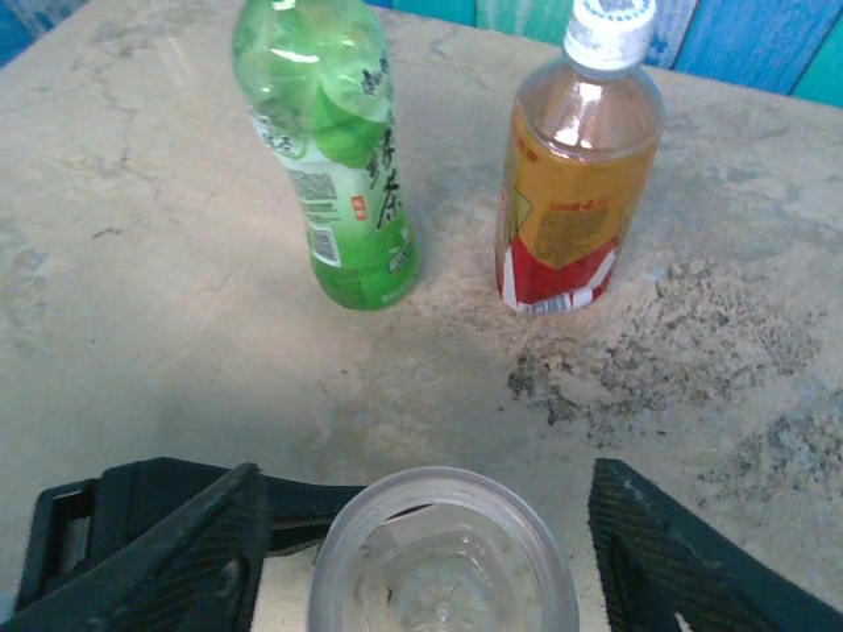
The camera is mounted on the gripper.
Which would be the incorrect pick if the instruction was 'take the one on the left in this view', the white cap at (611, 28) or the green bottle at (328, 146)? Return JSON.
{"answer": "the white cap"}

From the camera's view, if the gripper moved a little rightward, would the space between it and the amber bottle at (577, 170) get larger or smaller? Return JSON.
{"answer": "smaller"}

To get the white cap at (611, 28) sliding away from the green bottle at (328, 146), which side of it do I hit, right or left, camera view? Return JSON.
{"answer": "left"}

For someone facing the lens head-on, which arm, left or right, would have to reach across their body to touch the amber bottle at (577, 170)? Return JSON.
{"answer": "right"}

